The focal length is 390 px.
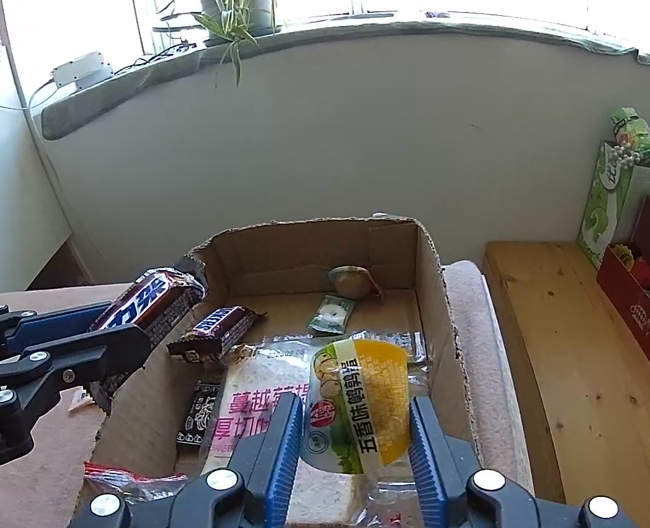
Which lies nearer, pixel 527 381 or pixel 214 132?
pixel 527 381

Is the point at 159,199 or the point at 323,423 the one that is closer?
the point at 323,423

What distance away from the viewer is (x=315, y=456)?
105 millimetres

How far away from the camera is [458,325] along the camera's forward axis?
0.873ft

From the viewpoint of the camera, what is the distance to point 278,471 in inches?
3.15

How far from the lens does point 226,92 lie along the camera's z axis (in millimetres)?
627

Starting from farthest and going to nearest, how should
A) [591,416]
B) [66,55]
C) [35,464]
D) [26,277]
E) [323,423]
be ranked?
[66,55] > [26,277] > [591,416] > [35,464] > [323,423]

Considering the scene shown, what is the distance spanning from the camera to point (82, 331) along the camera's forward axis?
0.15m

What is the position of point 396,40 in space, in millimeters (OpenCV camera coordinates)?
(108, -367, 556)

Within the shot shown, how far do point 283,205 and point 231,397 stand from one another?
1.920ft

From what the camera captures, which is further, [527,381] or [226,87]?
[226,87]

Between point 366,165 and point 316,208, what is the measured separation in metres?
0.13

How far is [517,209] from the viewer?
2.341 ft

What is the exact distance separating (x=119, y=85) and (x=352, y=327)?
0.67 metres

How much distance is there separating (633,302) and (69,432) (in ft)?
2.53

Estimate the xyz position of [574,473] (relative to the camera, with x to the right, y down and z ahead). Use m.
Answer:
(0.313, 0.256, 0.364)

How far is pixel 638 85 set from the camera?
503mm

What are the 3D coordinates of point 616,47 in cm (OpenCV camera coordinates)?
(50.6, -41.2, 47.4)

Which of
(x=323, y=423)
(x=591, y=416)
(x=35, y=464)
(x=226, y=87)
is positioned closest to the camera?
(x=323, y=423)

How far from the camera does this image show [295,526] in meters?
0.14

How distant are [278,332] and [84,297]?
0.25 m

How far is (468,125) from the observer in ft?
2.06
